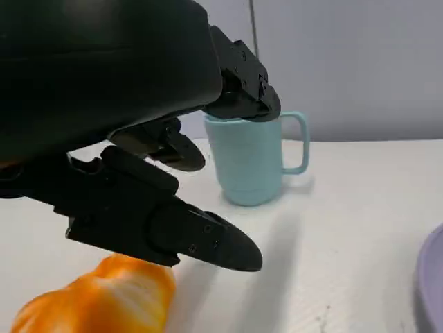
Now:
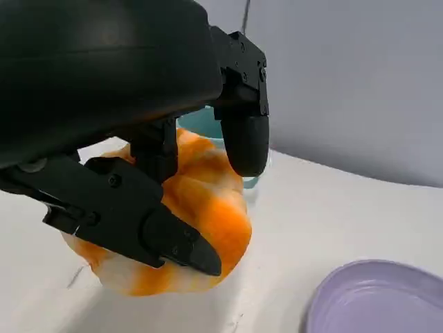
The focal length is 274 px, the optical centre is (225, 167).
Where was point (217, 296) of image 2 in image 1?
[289, 291]
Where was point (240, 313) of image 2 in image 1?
[324, 304]
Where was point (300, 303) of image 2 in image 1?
[400, 280]
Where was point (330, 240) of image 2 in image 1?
[413, 206]
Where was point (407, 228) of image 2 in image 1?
out of view
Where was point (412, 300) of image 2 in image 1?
out of view
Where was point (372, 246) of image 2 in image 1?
out of view
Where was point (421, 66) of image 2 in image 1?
out of view
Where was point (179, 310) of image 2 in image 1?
[247, 314]
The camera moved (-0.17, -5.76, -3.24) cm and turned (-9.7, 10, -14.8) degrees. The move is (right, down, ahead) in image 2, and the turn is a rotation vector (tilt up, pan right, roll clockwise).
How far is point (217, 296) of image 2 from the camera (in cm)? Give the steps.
In image 1: (289, 291)
Lens distortion: small
Without the rotation = (289, 291) rotated by (9.7, -10, 14.8) degrees = (213, 243)
Parallax in y = 243 - 296 = -53 px
Pixels from centre = 243 - 167 = 76 px
Depth = (focal length * move down - pixels from centre * move ahead) / parallax = (274 * (-5.76) - 76 * (-3.24)) / (-53) = (-1578.24 - (-246.24)) / (-53) = -1332 / (-53) = 25.1 cm
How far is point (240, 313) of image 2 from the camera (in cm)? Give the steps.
In image 1: (324, 304)
Lens distortion: small
Without the rotation = (324, 304) rotated by (9.7, -10, 14.8) degrees = (240, 259)
Parallax in y = 259 - 313 = -54 px
Pixels from centre = 259 - 167 = 92 px
Depth = (focal length * move down - pixels from centre * move ahead) / parallax = (274 * (-5.76) - 92 * (-3.24)) / (-54) = (-1578.24 - (-298.08)) / (-54) = -1280.16 / (-54) = 23.7 cm
